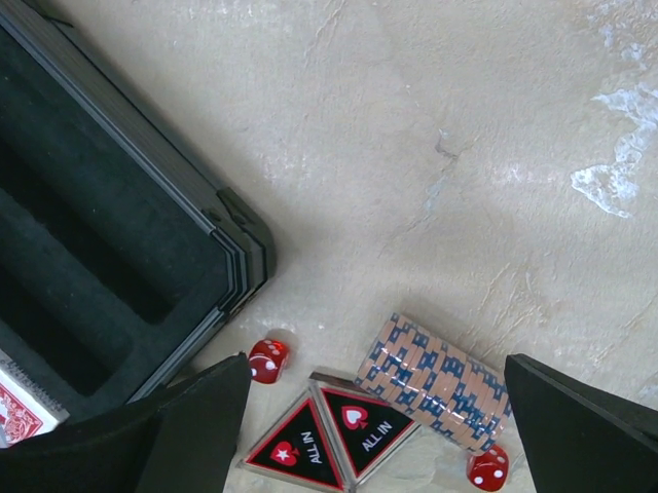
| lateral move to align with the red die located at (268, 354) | Left 5.8 centimeters |
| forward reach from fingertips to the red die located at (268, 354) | 5.4 centimeters |
